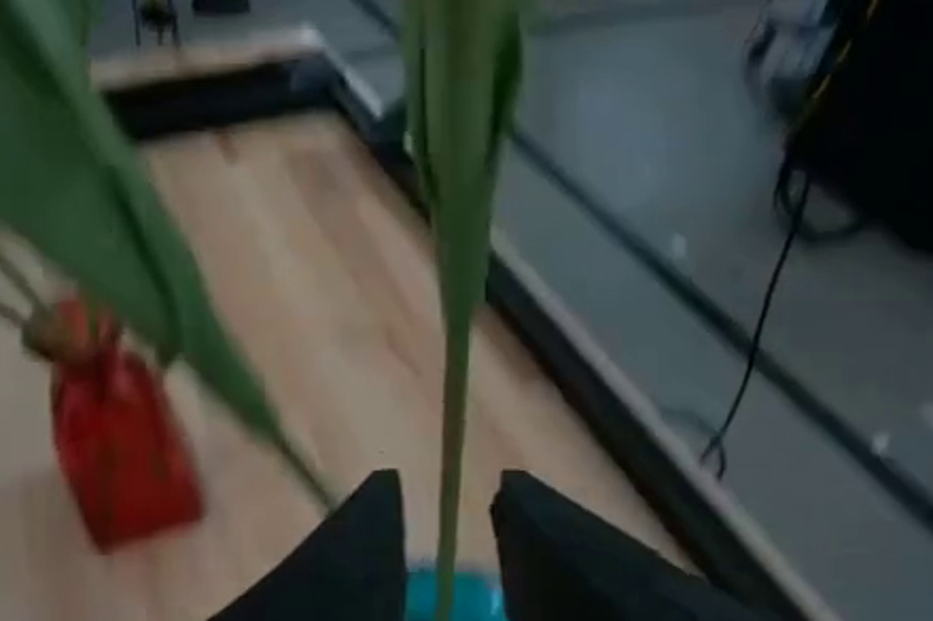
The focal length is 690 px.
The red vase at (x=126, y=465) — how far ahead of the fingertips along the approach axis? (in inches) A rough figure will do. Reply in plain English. Along where the gripper points, the separation between its tips and the red vase at (x=126, y=465) is 6 inches.
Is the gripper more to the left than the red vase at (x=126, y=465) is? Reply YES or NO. NO.
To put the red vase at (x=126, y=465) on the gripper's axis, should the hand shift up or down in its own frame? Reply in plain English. In the tool frame, pointing straight at the red vase at (x=126, y=465) requires the gripper to move down.
